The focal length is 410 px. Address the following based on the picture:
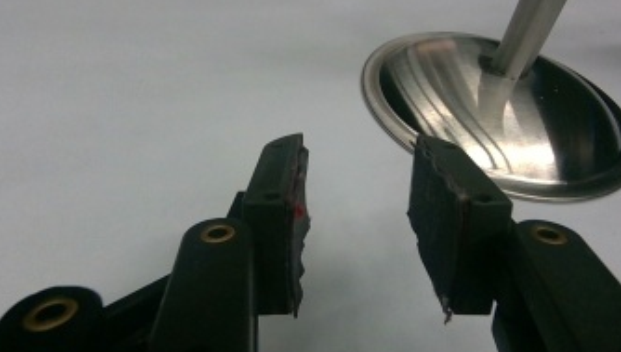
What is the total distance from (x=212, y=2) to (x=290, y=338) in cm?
23.6

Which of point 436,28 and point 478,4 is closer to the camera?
point 436,28

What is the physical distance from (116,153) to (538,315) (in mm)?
163

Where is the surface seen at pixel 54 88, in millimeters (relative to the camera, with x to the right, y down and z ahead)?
(-124, -43, 197)

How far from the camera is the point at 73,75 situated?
20.5cm

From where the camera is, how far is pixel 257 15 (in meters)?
0.268

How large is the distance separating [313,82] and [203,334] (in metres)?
0.182

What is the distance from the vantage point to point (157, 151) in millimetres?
173

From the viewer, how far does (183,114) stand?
7.51 inches

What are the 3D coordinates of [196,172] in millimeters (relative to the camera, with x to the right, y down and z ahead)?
(-47, -2, 167)

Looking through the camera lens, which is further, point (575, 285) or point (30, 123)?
point (30, 123)

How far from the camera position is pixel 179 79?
0.211 m

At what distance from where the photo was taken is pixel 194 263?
65 millimetres

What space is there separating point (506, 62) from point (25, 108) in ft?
0.764

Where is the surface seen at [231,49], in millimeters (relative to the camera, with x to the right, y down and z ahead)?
(-47, -75, 236)

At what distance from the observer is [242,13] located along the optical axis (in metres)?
0.269

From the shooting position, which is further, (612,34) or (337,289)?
(612,34)

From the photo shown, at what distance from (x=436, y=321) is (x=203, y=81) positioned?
15.8 cm

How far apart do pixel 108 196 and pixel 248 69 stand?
0.103 m

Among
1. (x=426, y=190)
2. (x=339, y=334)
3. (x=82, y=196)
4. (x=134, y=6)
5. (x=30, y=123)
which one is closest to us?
(x=426, y=190)

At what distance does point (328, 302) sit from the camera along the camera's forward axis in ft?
0.435

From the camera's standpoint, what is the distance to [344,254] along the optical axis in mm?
145

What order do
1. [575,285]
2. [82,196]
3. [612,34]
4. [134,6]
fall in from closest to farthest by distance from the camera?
[575,285] < [82,196] < [134,6] < [612,34]
